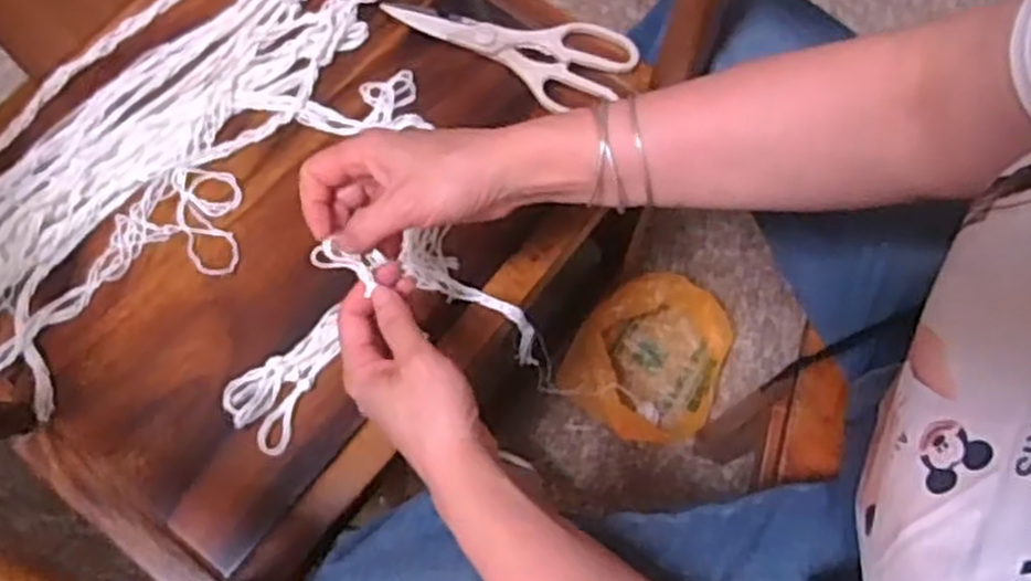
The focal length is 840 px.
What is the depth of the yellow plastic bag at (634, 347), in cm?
100.9
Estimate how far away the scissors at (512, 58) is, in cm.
68.0
